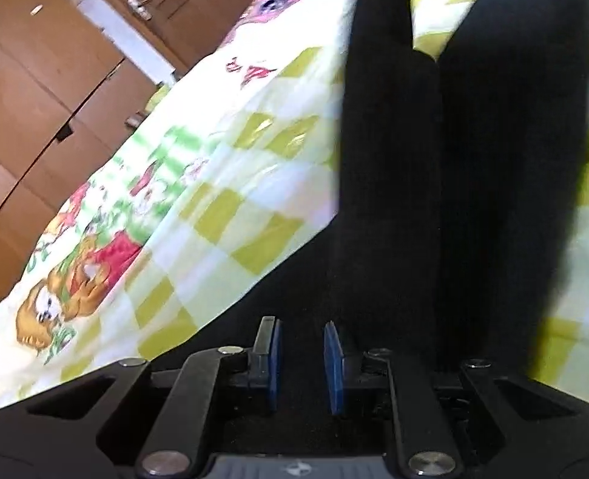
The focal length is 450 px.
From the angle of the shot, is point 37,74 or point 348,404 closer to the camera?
point 348,404

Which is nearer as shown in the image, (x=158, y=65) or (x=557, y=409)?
(x=557, y=409)

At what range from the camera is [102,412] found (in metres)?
0.072

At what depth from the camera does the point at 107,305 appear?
0.521 m

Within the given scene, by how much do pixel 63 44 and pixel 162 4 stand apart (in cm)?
86.2

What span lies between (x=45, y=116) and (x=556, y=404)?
2283mm

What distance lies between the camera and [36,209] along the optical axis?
76.82 inches

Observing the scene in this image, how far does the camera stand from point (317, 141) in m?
0.392

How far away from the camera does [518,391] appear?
78 millimetres

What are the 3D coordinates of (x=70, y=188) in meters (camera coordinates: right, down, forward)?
(-1.103, -0.242, 2.012)

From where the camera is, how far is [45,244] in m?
0.971

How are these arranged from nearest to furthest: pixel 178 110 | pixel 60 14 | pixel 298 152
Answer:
pixel 298 152
pixel 178 110
pixel 60 14

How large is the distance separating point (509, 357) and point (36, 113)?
2249 millimetres

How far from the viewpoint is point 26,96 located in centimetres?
180.4

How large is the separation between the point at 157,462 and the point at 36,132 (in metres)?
2.254

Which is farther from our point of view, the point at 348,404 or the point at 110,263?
the point at 110,263

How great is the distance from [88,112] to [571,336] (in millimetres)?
2246

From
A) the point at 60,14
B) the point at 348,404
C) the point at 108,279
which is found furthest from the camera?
the point at 60,14

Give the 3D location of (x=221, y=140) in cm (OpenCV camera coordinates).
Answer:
(-9.7, -13.2, 58.5)

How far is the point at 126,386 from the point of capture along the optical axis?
0.083m

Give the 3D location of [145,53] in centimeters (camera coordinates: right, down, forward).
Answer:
(-92.0, -113.6, 249.5)

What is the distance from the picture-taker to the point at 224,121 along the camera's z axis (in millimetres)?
629

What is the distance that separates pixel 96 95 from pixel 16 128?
1.434 ft
